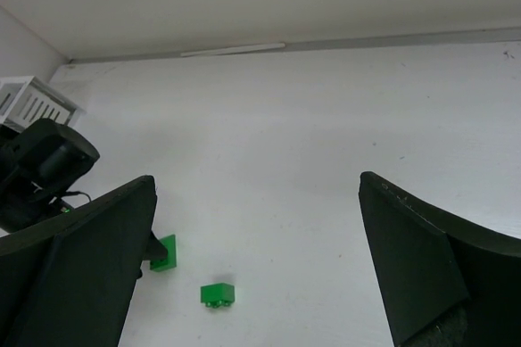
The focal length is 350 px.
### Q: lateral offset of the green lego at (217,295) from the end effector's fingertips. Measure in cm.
left 5.7

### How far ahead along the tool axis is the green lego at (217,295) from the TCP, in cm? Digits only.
4.3

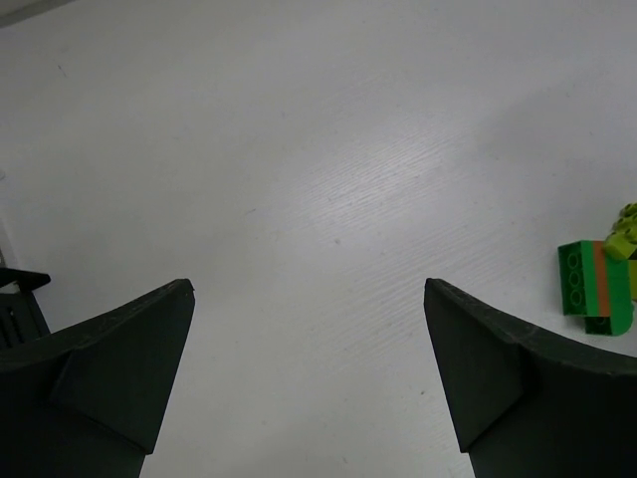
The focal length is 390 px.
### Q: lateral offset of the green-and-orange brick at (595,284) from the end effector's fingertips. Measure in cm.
right 23.5

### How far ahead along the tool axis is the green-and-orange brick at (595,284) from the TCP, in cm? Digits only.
9.4

